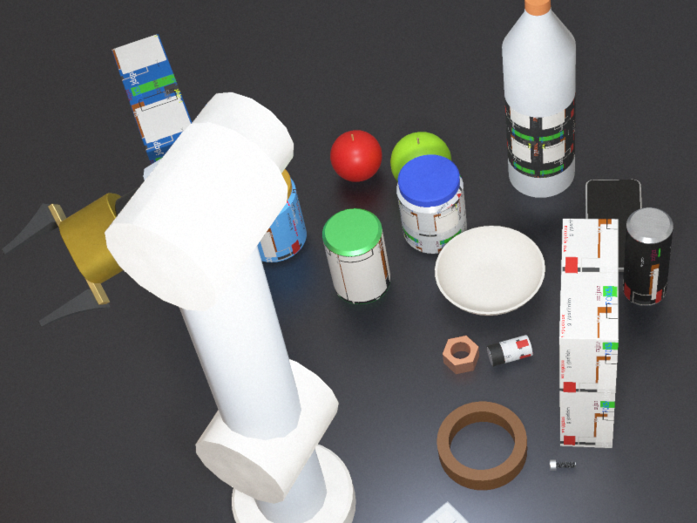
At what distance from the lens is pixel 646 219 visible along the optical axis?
1528 millimetres

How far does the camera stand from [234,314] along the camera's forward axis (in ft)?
3.723

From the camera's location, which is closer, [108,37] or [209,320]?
[209,320]

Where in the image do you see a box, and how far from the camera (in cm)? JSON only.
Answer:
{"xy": [588, 332], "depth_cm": 133.6}

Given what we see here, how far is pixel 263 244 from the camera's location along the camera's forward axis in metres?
1.697

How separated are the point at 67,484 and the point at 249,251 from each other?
2.033ft

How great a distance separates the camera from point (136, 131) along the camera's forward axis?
1.912 m

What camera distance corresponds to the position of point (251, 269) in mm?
1113

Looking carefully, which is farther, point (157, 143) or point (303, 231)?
point (303, 231)

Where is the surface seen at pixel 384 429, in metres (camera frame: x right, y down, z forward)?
(0.043, 0.199, 1.559)

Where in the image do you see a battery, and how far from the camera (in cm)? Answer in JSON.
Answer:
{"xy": [510, 350], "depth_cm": 157.4}

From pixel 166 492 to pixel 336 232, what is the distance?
0.372 meters

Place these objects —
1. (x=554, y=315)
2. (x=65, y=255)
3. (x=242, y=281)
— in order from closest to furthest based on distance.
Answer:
(x=242, y=281) < (x=554, y=315) < (x=65, y=255)

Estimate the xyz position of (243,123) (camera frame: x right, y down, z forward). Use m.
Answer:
(-0.106, -0.139, 1.326)

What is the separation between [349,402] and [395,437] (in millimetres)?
75

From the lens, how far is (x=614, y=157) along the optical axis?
1764mm

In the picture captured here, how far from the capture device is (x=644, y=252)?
60.12 inches

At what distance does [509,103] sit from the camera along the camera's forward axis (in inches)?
64.24

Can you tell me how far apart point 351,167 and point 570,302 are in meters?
0.483
